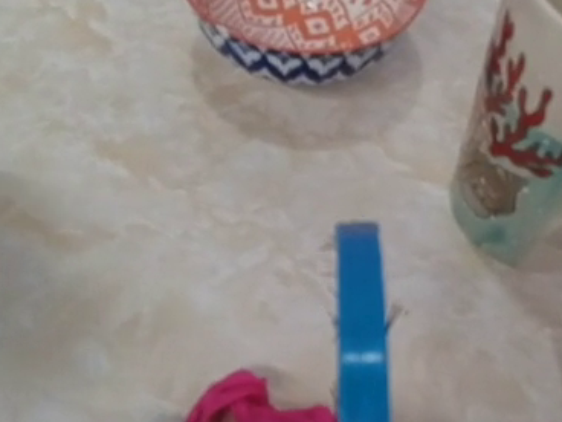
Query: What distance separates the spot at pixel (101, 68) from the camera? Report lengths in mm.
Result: 392
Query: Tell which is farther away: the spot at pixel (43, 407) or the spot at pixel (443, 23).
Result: spot at pixel (443, 23)
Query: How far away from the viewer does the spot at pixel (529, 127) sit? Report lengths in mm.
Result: 268
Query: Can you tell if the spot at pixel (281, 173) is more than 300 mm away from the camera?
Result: Yes
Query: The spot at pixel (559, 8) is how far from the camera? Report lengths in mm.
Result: 290
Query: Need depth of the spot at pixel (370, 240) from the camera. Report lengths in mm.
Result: 133
